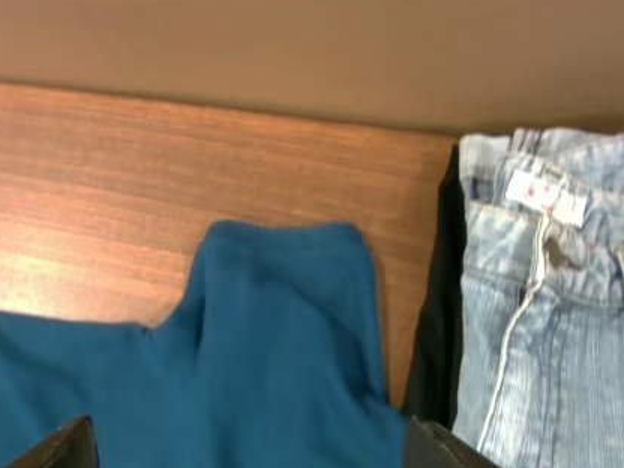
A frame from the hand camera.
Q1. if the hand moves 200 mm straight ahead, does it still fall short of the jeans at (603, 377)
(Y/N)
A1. N

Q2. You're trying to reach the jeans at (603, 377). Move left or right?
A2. right

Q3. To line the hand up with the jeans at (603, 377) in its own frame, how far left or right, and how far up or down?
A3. right 178 mm, then down 88 mm

